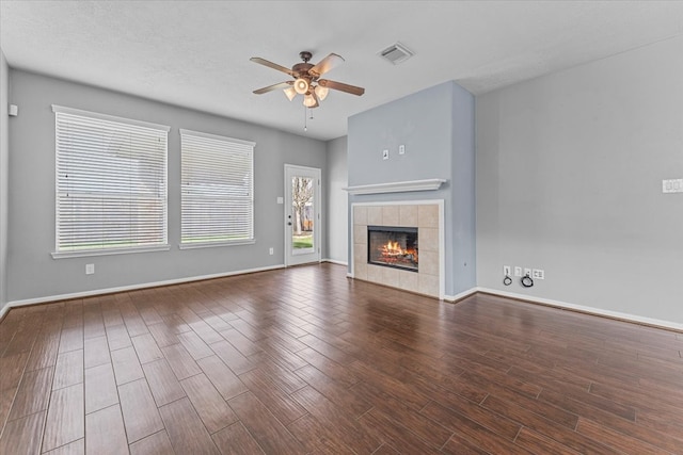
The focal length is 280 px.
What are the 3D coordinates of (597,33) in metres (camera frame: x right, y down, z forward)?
(2.43, -1.85, 2.70)

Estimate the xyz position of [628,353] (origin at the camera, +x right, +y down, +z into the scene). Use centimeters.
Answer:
(235, 103, 233)

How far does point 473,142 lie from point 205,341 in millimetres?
4180

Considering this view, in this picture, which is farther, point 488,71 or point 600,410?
point 488,71

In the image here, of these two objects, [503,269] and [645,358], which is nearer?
[645,358]

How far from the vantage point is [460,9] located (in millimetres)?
2408

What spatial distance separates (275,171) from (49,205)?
3410 millimetres

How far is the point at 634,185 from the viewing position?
2990 mm

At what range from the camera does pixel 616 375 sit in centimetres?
201

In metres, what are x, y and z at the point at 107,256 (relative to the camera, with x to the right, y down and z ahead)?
(-3.29, 0.40, 4.00)

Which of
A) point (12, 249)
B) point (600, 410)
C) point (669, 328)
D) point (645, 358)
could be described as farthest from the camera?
point (12, 249)

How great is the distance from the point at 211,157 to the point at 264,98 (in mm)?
1521

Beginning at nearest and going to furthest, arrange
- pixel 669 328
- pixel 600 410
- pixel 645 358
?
pixel 600 410 → pixel 645 358 → pixel 669 328

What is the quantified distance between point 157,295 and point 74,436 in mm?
2775

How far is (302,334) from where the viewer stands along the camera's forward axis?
2.69 meters

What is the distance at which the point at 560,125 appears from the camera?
343 centimetres

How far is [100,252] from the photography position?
392 cm

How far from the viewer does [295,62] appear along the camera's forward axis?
3.27 m

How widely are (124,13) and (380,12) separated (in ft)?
7.23

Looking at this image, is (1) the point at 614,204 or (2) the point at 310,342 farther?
(1) the point at 614,204

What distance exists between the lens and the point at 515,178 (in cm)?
378

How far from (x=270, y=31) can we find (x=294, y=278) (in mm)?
3651

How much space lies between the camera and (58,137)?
3.65m
